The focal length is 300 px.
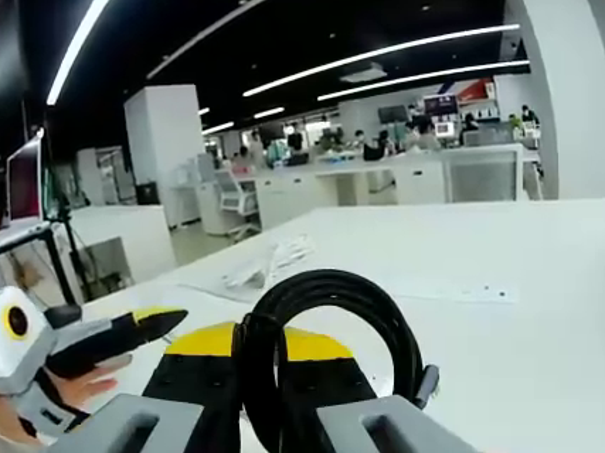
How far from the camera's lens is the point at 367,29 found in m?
3.554

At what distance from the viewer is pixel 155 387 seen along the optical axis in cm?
6.6

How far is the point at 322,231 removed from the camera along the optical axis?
0.877 m

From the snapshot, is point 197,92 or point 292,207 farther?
point 197,92

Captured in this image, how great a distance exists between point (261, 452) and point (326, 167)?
2931 mm

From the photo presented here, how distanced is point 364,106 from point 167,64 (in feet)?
10.822

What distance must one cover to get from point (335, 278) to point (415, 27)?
4685 millimetres

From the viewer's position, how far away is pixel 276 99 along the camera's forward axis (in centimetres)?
483.3

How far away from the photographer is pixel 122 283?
196.0cm

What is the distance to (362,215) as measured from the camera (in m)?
0.986

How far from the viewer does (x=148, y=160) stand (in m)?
4.196

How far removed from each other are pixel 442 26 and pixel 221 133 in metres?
4.042

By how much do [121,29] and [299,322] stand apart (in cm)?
373.1

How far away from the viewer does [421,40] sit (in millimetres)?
3718

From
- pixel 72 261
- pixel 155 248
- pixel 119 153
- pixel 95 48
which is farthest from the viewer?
pixel 119 153

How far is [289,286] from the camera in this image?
0.446 ft

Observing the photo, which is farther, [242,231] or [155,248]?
[242,231]

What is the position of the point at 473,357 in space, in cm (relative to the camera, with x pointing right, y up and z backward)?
(20.5, -15.6, -28.7)

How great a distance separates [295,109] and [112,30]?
323.2cm

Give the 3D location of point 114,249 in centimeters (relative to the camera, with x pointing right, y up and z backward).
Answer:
(-136.4, -20.2, -188.1)

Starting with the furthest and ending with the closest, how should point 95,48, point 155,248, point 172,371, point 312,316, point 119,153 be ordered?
point 119,153
point 95,48
point 155,248
point 312,316
point 172,371

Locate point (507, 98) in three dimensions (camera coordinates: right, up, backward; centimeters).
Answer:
(371.6, 207.1, -399.5)

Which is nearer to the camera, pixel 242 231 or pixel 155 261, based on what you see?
pixel 155 261
